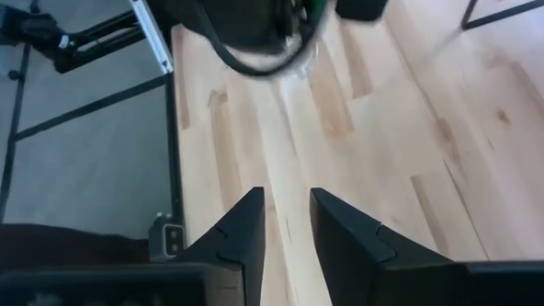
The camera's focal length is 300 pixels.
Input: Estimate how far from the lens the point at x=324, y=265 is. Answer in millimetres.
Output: 93 mm.
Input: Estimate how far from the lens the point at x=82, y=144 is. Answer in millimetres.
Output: 1663 mm.
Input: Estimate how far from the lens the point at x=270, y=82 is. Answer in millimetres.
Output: 486 mm.
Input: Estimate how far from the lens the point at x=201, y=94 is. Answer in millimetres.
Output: 520 mm.
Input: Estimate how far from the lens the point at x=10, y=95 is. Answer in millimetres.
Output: 2176 mm.
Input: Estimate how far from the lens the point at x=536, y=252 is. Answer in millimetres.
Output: 318 mm.
